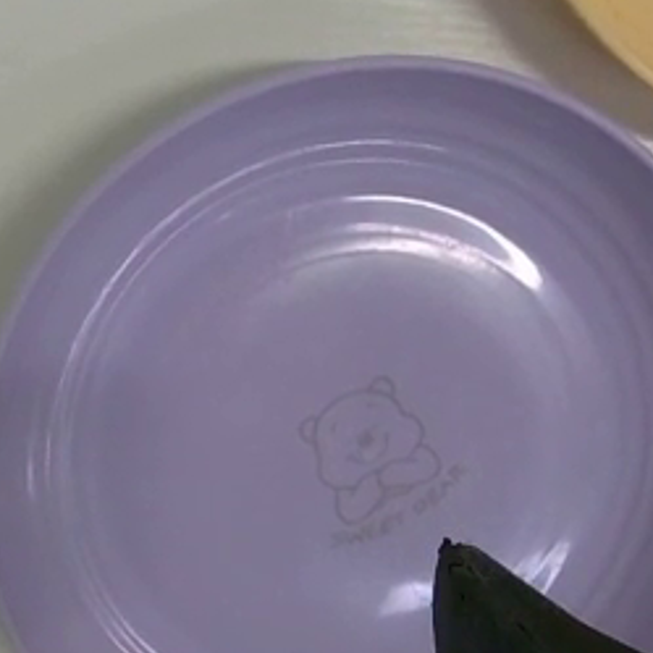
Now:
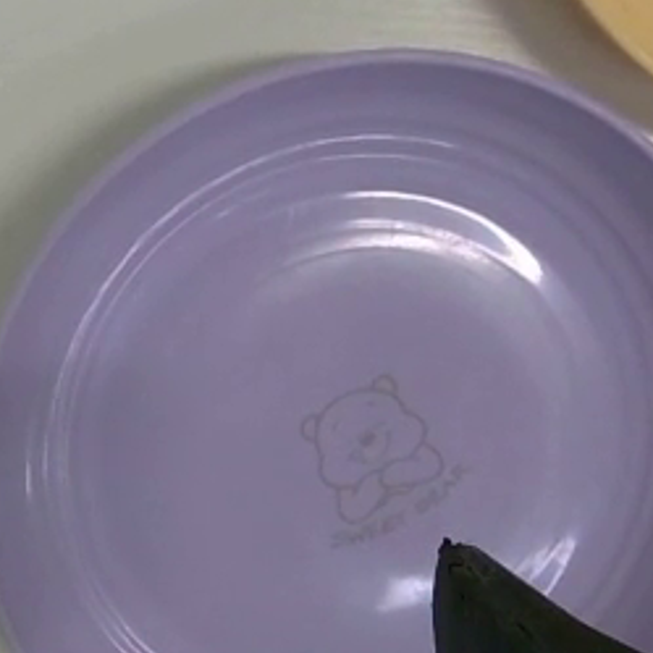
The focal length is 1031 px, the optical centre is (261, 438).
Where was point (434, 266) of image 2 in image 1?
[431, 269]
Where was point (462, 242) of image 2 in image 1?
[459, 246]
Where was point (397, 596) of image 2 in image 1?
[396, 596]
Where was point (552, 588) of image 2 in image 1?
[549, 588]
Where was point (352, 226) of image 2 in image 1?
[351, 230]
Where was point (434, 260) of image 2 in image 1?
[431, 264]
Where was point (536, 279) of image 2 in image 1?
[532, 283]
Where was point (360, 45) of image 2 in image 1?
[358, 52]
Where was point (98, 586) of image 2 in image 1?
[100, 585]
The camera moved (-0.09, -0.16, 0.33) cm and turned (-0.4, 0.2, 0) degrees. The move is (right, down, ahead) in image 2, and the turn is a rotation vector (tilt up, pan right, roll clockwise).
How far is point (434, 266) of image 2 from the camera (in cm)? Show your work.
Match in image 1: (431, 269)
Lens distortion: small
Without the rotation = (431, 269) rotated by (0.4, -0.2, 0) degrees = (428, 262)
Disparity in x = 428 − 434 = -6 px, too small to triangulate
Depth ≈ 25.6 cm
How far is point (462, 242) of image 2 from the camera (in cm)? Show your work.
Match in image 1: (459, 246)
Lens distortion: small
Without the rotation = (459, 246) rotated by (0.4, -0.2, 0) degrees = (456, 239)
Disparity in x = 456 − 462 = -6 px, too small to triangulate
Depth ≈ 25.5 cm
